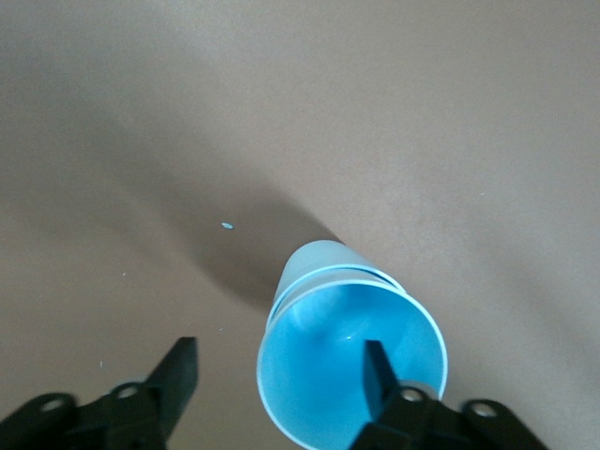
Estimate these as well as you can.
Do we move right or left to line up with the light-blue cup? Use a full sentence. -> With respect to the fingers, the light-blue cup is located on the right.
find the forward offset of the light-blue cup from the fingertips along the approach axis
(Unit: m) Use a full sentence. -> The approach depth from the fingertips to the light-blue cup is about 0.089 m.
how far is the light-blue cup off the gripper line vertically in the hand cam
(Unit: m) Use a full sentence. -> According to the wrist camera, the light-blue cup sits relative to the claw's center line at 0.004 m up.
